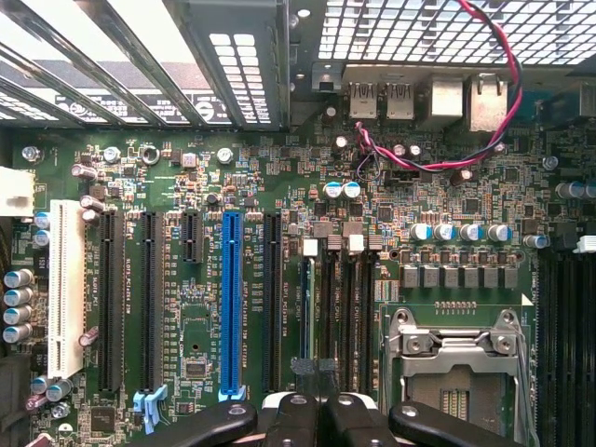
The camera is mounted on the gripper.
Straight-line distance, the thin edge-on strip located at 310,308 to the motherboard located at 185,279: 6.6 cm.
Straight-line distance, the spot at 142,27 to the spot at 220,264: 11.8 cm.
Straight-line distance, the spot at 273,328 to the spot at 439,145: 12.8 cm.
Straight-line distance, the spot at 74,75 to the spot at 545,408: 26.3 cm.
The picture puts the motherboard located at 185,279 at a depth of 18.9 cm.
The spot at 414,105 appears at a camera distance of 17.9 cm.
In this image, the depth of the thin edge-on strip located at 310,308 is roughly 18.3 cm.
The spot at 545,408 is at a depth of 19.0 cm.
